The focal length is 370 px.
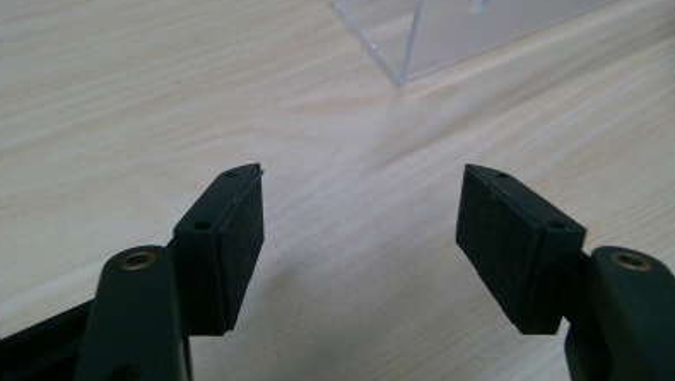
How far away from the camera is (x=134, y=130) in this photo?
0.474 feet

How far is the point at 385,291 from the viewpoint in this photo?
116 millimetres

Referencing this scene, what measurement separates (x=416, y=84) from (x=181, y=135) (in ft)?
0.323

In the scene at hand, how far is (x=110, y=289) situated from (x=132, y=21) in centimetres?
16.2

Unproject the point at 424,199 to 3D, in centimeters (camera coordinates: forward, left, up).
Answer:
(13.2, -3.1, -0.3)

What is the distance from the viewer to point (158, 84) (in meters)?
0.157

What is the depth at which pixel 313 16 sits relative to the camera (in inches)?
7.10

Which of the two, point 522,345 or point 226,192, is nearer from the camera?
point 226,192

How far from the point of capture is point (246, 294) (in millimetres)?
114

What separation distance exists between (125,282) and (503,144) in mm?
134

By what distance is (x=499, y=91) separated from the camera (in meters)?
0.159

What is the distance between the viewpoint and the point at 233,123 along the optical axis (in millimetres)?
147

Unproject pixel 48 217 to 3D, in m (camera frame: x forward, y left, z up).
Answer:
(0.126, 0.099, -0.009)

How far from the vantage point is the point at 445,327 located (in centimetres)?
11.1

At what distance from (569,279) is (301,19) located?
0.160 meters

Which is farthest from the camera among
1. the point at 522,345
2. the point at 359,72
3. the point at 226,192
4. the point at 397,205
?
the point at 359,72

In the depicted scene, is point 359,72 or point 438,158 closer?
point 438,158

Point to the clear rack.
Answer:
(421, 31)
